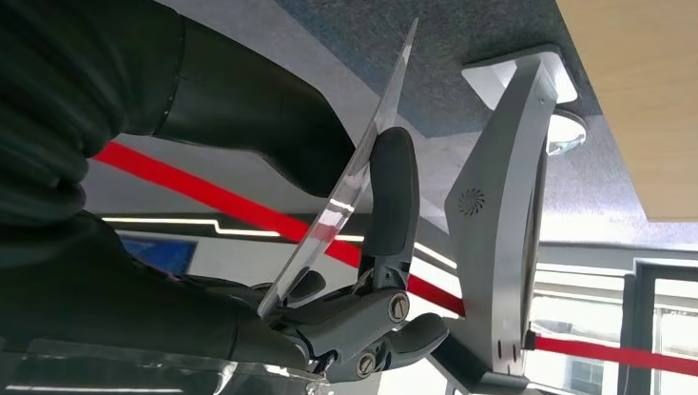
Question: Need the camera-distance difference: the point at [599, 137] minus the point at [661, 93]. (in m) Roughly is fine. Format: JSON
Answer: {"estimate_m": 1.4}

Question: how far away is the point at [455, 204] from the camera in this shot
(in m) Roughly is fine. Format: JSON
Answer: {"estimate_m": 1.3}

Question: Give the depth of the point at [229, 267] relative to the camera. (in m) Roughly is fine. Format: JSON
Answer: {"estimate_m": 4.6}

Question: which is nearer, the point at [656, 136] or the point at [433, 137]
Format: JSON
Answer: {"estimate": "point at [656, 136]"}

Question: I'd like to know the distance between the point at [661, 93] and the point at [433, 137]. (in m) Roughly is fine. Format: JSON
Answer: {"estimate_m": 1.7}

